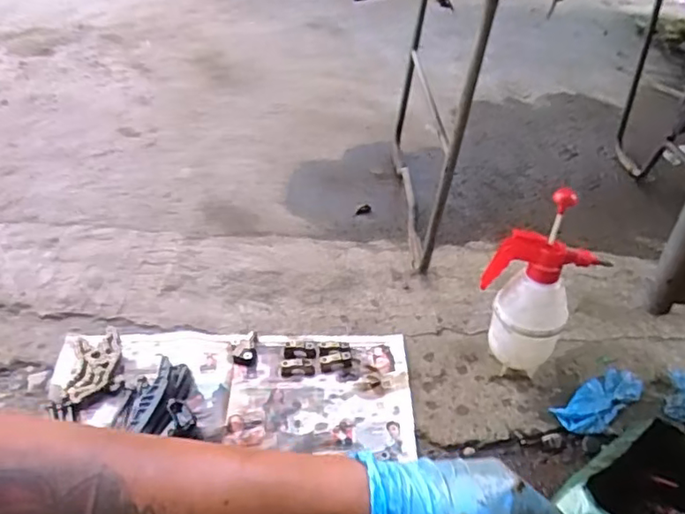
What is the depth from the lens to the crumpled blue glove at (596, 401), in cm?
97.4
